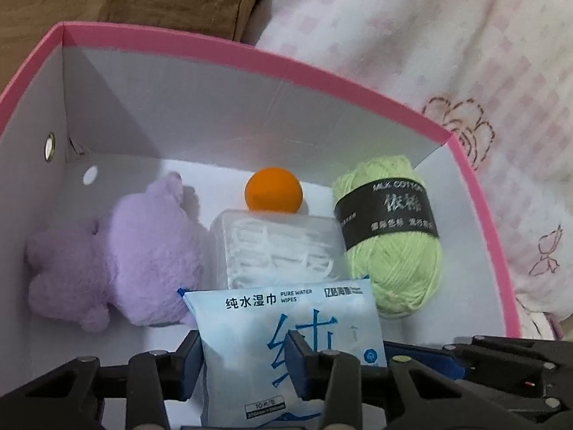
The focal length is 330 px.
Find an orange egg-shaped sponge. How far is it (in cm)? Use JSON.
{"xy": [273, 189], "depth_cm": 20.8}
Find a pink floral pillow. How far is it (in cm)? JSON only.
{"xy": [456, 59], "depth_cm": 17.6}
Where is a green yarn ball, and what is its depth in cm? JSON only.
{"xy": [391, 246], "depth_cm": 19.1}
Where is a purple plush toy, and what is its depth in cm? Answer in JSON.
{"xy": [125, 264], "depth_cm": 15.9}
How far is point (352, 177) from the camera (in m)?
0.226
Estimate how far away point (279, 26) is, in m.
0.200
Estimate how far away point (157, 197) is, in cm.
18.2
